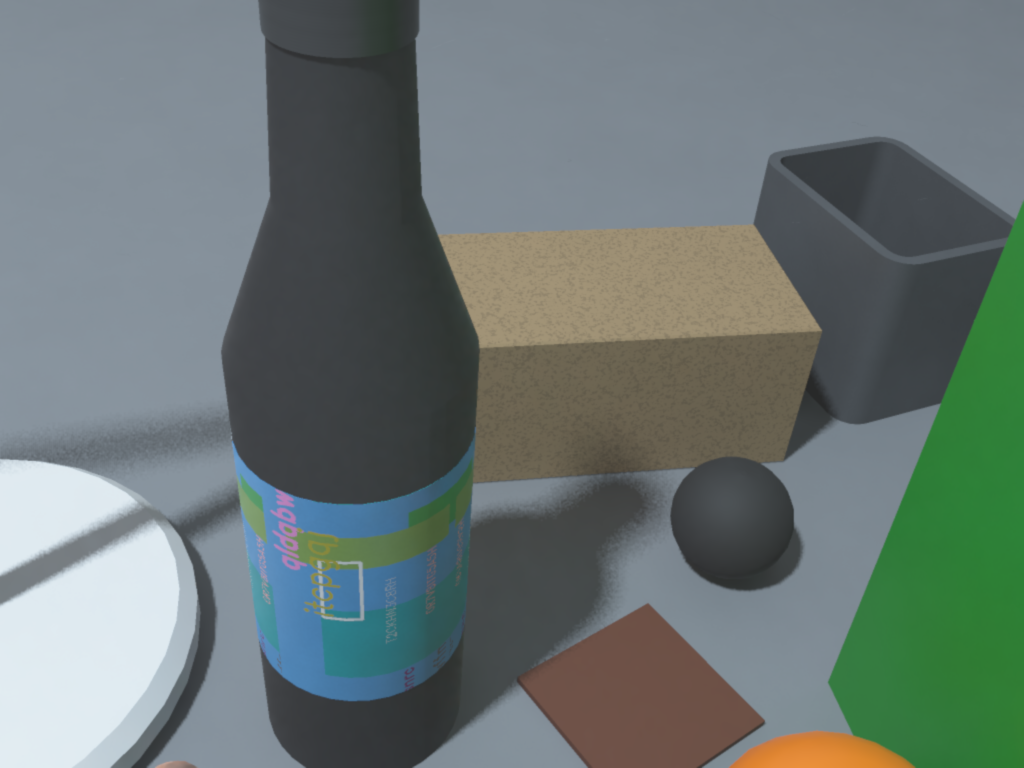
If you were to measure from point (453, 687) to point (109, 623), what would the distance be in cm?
10.9

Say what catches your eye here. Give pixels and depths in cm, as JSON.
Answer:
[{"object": "tile", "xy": [639, 698], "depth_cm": 34.4}, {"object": "box", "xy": [630, 348], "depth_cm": 38.8}]

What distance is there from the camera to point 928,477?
29.0 cm

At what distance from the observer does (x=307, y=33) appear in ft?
0.636

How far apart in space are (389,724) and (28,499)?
0.521 feet

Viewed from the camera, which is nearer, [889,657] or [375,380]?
[375,380]

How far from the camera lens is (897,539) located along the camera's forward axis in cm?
30.8

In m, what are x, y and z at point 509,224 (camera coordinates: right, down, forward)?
(-0.001, -0.084, 0.571)

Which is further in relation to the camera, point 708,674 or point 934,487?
point 708,674

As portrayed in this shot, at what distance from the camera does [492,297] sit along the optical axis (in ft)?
1.313

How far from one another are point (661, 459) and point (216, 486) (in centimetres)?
17.1

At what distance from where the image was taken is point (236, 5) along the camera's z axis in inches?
30.91

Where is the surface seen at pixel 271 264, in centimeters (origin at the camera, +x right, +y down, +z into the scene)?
(-5.0, -2.5, 22.6)

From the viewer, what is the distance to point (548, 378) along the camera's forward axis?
39.1 cm

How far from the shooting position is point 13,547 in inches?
14.03

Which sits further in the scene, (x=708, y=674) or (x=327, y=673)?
(x=708, y=674)

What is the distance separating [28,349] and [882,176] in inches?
15.26

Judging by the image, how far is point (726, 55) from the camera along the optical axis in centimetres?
77.0
